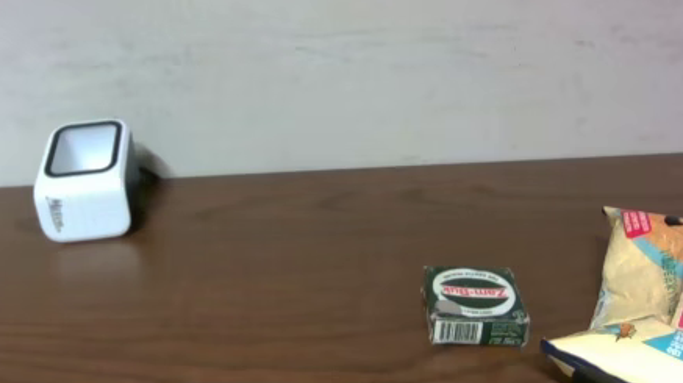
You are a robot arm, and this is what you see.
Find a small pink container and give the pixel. I can't answer that: there isn't a small pink container in the photo.
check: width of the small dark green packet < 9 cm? Yes
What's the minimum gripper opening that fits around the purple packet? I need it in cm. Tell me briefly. This photo doesn't show any purple packet.
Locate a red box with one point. I can't find the red box in this picture.
